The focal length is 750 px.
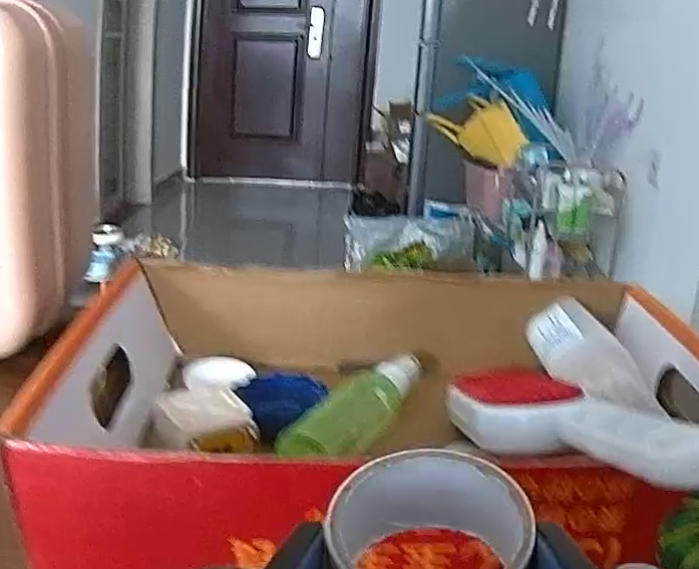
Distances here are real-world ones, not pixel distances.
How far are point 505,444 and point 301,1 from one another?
455.6 cm

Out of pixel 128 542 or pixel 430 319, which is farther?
pixel 430 319

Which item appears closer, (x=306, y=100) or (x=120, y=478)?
(x=120, y=478)

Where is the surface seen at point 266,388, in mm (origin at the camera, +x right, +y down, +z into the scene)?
(-47, 58, 420)

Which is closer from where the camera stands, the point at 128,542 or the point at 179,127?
the point at 128,542

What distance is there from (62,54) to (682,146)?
1.49 m

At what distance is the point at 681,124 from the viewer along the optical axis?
1606 mm

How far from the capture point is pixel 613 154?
6.929ft

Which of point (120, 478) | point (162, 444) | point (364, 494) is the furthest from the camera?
point (162, 444)

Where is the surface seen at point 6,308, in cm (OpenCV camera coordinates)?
(-21.9, 1.1, 44.4)

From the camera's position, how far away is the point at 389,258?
2.62 metres

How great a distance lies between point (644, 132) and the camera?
1862mm

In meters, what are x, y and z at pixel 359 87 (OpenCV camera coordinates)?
(0.047, -1.237, 4.622)

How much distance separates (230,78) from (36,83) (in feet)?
14.48

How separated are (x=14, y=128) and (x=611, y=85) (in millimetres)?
2077

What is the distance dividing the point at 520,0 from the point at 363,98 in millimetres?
1935

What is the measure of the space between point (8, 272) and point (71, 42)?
16.1 centimetres

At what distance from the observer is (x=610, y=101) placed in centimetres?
216.9

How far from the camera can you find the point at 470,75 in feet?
9.00

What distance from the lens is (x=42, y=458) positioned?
251 millimetres

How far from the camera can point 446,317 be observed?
480mm

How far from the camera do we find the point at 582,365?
0.39m

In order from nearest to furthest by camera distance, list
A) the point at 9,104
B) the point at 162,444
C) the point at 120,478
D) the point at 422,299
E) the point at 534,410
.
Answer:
the point at 120,478 < the point at 534,410 < the point at 162,444 < the point at 9,104 < the point at 422,299
